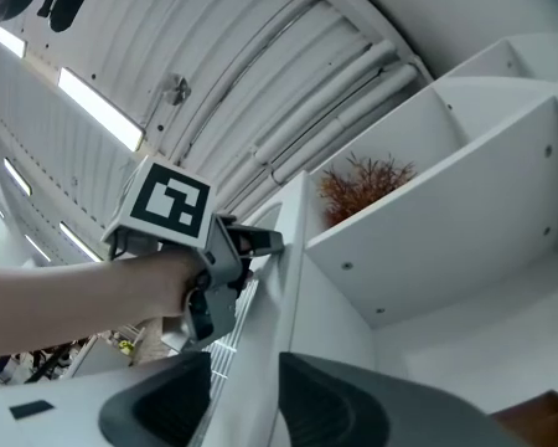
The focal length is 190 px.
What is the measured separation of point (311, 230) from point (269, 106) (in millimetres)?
1333

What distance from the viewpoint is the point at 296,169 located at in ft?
3.728

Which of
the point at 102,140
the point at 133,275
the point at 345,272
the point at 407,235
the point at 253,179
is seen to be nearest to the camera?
the point at 133,275

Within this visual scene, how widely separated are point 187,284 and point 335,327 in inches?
7.47

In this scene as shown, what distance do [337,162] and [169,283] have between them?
477 mm

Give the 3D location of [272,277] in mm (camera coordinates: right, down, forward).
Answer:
(-7, 65, 221)

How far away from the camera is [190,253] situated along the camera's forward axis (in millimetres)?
145

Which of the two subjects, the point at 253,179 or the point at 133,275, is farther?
the point at 253,179

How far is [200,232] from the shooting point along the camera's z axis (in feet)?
0.427

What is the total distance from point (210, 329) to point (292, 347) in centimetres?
7.5

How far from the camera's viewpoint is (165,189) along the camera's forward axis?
12.4 centimetres

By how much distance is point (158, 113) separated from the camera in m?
1.351

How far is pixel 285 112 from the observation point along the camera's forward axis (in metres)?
1.322

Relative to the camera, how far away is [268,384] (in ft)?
0.352

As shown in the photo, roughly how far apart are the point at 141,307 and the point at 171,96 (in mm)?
1296

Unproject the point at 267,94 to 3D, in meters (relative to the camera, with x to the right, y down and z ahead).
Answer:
(-0.053, -0.935, 1.275)

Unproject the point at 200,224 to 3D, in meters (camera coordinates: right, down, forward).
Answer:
(-0.059, -0.001, 0.133)

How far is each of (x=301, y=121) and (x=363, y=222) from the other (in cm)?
94.0

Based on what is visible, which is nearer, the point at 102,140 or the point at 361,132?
the point at 361,132

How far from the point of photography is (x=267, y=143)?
3.578 feet

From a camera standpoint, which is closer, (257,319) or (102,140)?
(257,319)

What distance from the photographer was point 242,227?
0.180 m

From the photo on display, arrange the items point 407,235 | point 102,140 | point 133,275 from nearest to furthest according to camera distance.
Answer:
point 133,275 < point 407,235 < point 102,140
